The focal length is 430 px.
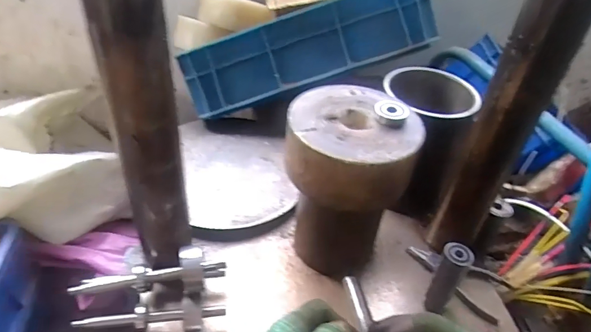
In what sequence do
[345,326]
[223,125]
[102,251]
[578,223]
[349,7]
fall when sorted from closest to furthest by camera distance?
[345,326]
[578,223]
[349,7]
[223,125]
[102,251]

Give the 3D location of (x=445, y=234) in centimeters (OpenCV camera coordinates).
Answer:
(21.3, 9.7, 61.6)

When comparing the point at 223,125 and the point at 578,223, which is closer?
the point at 578,223

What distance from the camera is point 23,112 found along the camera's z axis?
2.776ft

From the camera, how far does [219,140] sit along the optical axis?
746mm

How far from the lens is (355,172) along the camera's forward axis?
16.91 inches

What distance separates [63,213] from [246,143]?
16.16 inches

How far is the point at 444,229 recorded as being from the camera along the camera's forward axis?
2.018 ft

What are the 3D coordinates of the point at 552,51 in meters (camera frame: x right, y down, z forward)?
(0.248, -0.111, 0.420)

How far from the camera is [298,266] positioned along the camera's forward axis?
23.33 inches

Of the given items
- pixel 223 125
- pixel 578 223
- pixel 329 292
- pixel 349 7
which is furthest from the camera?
pixel 223 125

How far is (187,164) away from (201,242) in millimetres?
147

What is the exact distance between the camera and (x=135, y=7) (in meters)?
0.335

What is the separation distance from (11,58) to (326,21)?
2.383 feet

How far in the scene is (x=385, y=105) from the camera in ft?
1.589

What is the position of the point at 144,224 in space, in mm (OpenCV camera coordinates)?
(-174, 67, 499)

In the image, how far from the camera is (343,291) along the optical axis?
0.553 m

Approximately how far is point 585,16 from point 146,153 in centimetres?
42.7

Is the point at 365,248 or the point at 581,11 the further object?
the point at 365,248

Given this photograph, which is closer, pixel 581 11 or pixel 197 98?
pixel 581 11

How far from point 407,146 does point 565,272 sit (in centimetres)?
44.4

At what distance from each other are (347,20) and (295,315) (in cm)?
50.5

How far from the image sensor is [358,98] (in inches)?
20.12
